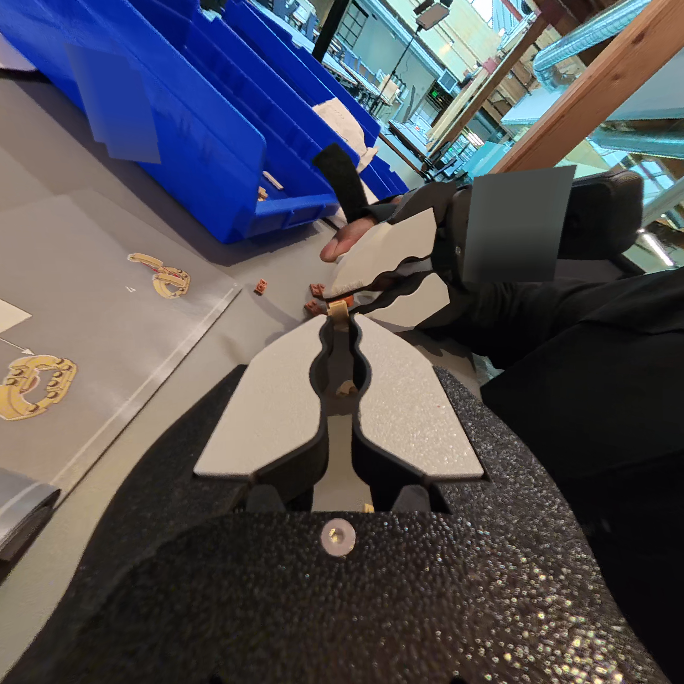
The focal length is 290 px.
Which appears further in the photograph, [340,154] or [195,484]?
[340,154]

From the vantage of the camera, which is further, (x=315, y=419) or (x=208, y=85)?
(x=208, y=85)

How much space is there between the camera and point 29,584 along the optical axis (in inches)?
3.94

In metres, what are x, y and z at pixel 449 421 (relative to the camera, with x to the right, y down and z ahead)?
(0.028, 0.021, 0.075)

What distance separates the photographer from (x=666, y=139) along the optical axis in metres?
3.122

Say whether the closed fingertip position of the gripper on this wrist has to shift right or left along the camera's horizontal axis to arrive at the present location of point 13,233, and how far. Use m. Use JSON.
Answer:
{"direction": "left", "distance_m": 0.184}

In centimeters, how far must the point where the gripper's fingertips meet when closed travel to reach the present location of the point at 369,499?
13.4

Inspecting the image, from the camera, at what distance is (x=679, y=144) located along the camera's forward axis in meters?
2.963

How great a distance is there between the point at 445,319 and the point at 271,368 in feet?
0.487

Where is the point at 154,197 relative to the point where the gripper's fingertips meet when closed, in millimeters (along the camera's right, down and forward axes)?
(-163, -116, 109)

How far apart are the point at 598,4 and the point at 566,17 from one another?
336mm

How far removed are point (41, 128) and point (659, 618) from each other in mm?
536

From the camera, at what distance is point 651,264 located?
3686mm

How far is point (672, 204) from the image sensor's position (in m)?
2.498

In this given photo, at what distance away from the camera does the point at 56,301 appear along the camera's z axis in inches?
6.09

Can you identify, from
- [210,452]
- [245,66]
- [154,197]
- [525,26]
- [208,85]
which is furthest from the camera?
[525,26]

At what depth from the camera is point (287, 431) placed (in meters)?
0.072

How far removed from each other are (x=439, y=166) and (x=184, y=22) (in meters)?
5.436

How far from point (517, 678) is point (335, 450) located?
0.176m

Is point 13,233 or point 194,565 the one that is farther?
point 13,233

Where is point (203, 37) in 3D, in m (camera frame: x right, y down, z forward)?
(-0.175, -0.385, 0.363)

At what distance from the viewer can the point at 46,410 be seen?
12.6cm

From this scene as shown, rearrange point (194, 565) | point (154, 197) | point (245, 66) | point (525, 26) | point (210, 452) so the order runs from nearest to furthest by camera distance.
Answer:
point (194, 565), point (210, 452), point (154, 197), point (245, 66), point (525, 26)

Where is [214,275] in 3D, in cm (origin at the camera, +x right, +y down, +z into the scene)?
(-10.4, -5.4, 23.5)

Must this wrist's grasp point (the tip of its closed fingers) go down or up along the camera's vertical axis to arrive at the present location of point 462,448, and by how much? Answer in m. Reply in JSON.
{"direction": "down", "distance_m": 0.036}

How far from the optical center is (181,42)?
368mm

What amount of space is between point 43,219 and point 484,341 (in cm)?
47.1
